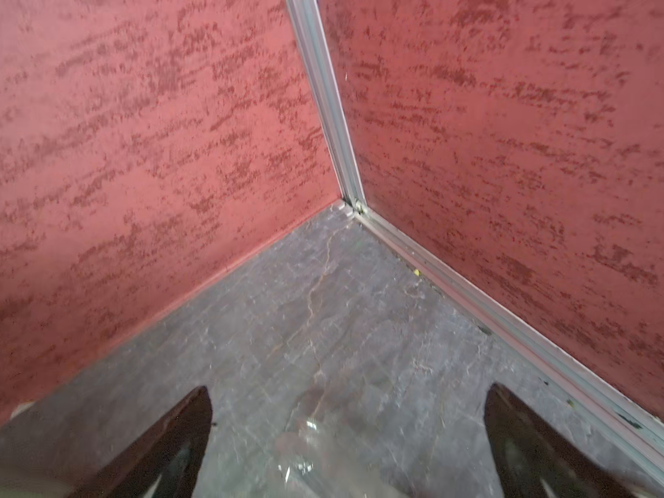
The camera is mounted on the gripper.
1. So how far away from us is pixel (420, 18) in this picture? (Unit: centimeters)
approximately 24.6 centimeters
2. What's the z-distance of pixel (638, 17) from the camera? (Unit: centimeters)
approximately 13.6 centimeters
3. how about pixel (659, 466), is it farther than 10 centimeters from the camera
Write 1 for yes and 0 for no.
1
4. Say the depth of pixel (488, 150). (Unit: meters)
approximately 0.260 meters
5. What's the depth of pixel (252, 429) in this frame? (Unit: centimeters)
approximately 31.9 centimeters
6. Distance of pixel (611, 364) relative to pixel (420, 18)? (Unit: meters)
approximately 0.362 meters
